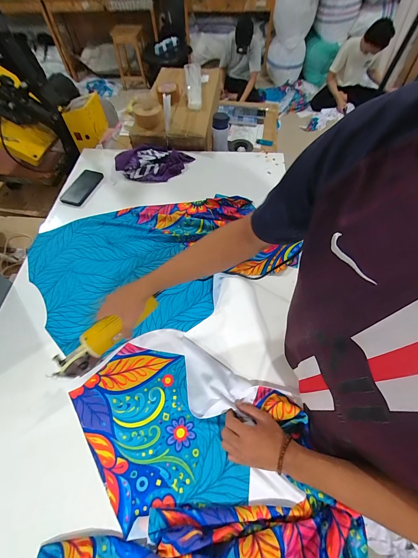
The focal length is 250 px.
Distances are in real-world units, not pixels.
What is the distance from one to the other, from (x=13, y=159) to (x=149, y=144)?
0.579m

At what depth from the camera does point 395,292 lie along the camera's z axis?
22.0 cm

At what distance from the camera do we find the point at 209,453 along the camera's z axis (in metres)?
0.496

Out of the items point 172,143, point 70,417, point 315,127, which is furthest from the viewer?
point 315,127

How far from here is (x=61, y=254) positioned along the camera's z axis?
2.469ft

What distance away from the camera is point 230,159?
0.934 meters

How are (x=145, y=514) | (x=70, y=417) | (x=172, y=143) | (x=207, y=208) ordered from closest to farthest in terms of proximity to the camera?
(x=145, y=514), (x=70, y=417), (x=207, y=208), (x=172, y=143)

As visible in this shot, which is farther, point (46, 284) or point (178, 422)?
point (46, 284)

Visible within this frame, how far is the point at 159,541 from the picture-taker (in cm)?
41.6

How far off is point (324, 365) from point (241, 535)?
32.5 cm

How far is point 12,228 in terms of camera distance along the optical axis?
1014 mm

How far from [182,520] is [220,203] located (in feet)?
2.502

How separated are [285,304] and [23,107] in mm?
1383

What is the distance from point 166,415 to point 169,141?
1001 mm

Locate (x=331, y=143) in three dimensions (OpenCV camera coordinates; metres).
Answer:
(0.121, -0.134, 0.247)

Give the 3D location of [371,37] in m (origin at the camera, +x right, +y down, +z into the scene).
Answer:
(1.224, -1.821, 1.889)

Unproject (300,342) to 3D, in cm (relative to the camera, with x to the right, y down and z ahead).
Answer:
(16.1, 11.2, 44.4)

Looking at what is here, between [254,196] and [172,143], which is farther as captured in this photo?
[172,143]

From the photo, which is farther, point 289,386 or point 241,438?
point 289,386

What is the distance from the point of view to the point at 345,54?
201.8 cm

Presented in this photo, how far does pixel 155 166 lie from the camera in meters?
0.919

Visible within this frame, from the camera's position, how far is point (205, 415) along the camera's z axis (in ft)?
1.687

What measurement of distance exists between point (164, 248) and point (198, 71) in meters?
1.104
